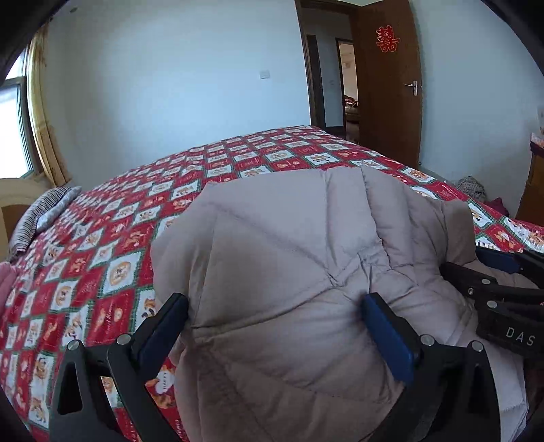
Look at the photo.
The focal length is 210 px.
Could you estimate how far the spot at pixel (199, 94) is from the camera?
The depth is 154.7 centimeters.
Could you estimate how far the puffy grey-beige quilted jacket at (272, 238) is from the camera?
The depth is 11.3 centimeters.
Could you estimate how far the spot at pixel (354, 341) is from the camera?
The depth is 8.9 centimeters.
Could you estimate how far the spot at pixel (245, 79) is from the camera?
The depth is 158.8 centimeters.
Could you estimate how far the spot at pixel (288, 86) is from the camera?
The depth is 172.9 centimeters.
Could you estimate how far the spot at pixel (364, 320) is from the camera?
The depth is 9.6 centimeters.
